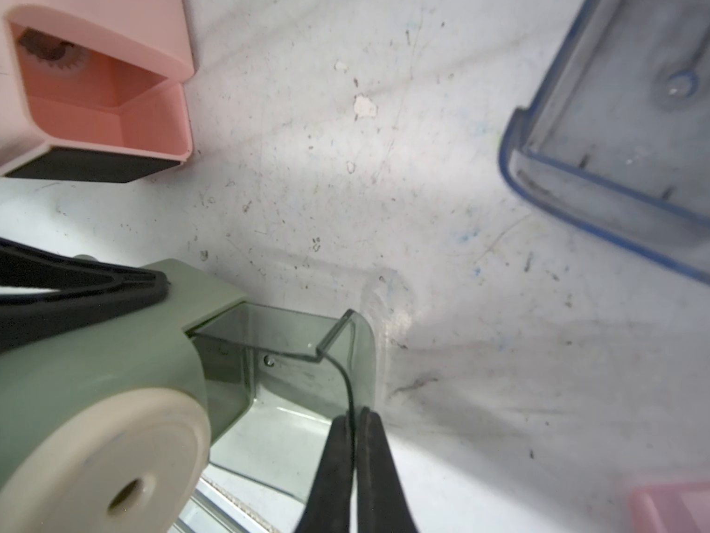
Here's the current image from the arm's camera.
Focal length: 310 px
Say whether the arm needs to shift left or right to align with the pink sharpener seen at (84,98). left
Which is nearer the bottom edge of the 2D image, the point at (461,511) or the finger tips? The point at (461,511) is nearer the bottom of the 2D image than the finger tips.
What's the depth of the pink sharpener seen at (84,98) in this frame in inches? That's 5.6in.
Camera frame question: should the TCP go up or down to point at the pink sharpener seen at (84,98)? Up from the camera's view.
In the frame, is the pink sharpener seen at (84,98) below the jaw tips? No.
